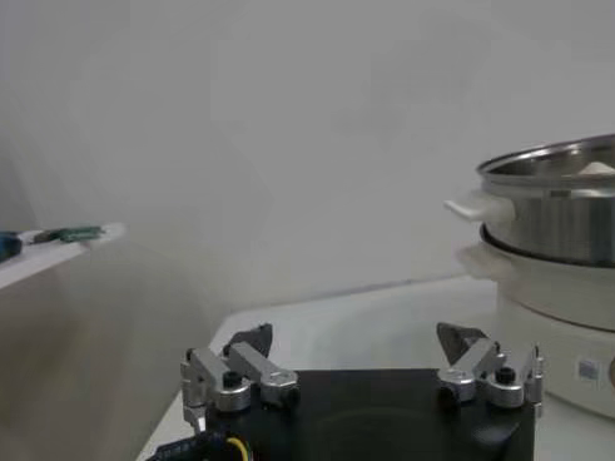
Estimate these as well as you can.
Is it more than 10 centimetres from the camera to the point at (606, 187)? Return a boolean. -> True
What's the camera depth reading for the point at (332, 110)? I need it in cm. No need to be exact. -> 69
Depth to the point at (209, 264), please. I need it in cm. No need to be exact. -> 77
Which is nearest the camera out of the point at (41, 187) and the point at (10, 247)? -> point at (10, 247)
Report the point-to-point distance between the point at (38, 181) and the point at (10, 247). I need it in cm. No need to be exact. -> 32
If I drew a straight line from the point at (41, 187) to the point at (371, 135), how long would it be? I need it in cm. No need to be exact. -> 60
